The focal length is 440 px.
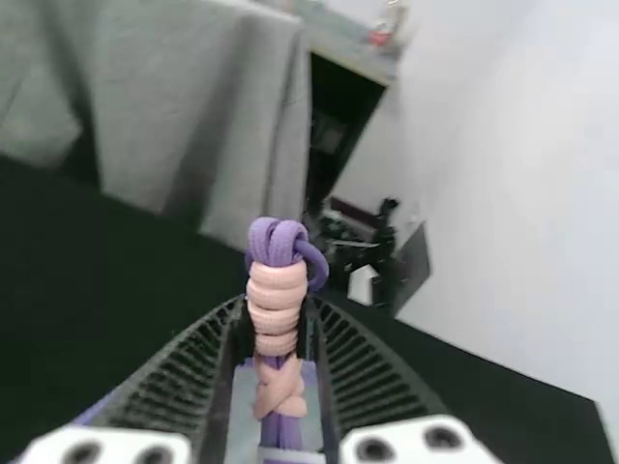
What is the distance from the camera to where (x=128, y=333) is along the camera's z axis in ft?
1.39

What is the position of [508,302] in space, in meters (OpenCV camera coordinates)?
(0.409, 0.148, 0.881)

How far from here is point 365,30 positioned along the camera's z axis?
1.70m

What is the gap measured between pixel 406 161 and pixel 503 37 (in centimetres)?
55.8

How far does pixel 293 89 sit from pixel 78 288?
42.4 cm

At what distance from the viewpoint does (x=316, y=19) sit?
5.469 ft

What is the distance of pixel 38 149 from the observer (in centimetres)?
66.0

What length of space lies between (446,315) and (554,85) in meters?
0.59

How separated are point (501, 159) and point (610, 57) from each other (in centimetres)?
33.1

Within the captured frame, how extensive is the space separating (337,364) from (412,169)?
1.71 meters

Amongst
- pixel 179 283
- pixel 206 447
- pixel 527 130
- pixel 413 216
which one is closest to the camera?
pixel 206 447

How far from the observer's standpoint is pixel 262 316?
0.414 feet

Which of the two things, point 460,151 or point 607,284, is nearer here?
point 607,284

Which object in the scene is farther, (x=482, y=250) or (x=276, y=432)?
(x=482, y=250)

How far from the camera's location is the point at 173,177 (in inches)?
29.49

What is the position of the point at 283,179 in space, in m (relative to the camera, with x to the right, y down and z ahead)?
(-0.036, -0.087, 0.776)

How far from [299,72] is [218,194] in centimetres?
25.2

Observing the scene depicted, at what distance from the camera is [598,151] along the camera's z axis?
780 millimetres

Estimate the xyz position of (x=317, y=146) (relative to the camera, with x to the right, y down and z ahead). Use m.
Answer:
(0.061, -0.364, 1.951)

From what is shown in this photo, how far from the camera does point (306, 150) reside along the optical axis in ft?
2.54

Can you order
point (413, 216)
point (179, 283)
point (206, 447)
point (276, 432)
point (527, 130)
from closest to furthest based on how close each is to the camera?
1. point (206, 447)
2. point (276, 432)
3. point (179, 283)
4. point (527, 130)
5. point (413, 216)

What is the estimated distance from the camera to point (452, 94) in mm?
1524

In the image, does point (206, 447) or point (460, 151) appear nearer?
point (206, 447)
